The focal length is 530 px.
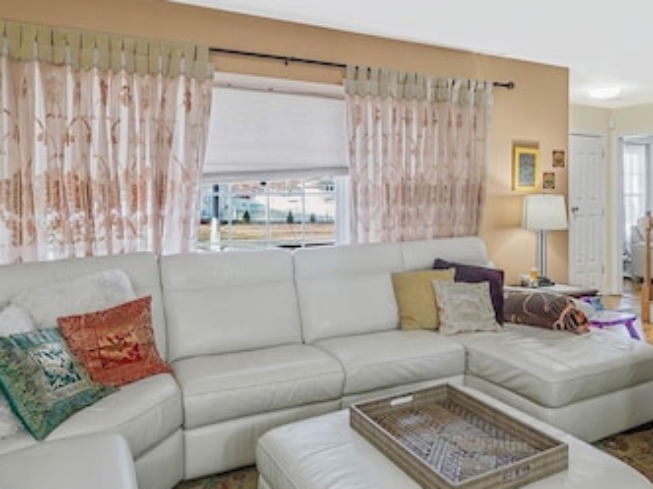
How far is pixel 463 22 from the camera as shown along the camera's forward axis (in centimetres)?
335

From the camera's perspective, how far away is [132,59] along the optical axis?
3140 millimetres

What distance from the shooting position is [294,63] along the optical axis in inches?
140

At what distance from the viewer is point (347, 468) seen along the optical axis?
182 cm

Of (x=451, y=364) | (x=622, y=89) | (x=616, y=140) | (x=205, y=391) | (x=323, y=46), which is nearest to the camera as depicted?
(x=205, y=391)

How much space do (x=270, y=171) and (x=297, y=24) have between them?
1034 mm

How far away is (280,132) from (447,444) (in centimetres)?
238

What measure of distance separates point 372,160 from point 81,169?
1849 mm

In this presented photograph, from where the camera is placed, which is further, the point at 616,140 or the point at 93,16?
the point at 616,140

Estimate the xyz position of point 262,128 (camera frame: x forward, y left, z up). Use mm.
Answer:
(3574, 417, 797)

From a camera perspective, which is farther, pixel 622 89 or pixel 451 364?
pixel 622 89

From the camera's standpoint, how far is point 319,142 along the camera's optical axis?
3.74m

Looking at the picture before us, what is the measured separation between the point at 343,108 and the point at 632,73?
2.89 m

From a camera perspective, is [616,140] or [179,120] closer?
[179,120]

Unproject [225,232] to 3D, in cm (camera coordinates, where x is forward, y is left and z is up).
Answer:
(380, 68, 10)

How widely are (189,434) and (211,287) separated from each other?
2.79 feet

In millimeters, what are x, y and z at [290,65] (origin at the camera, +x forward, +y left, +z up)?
(3551, 239, 1235)

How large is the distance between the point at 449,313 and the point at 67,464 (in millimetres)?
2119

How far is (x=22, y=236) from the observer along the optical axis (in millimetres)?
3029

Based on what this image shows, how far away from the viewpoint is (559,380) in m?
2.56

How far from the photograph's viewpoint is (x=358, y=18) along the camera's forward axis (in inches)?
133

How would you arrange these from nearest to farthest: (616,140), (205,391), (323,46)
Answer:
(205,391) → (323,46) → (616,140)

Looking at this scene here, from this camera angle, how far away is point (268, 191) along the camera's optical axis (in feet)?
12.6
